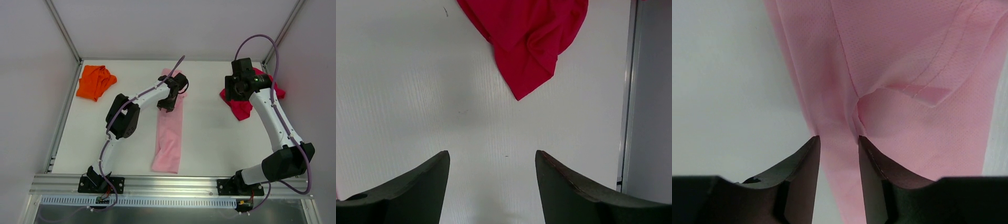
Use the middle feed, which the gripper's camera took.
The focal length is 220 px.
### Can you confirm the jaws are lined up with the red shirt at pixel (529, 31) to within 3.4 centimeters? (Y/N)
N

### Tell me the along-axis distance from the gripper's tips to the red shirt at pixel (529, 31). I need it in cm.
approx. 22.5 centimeters

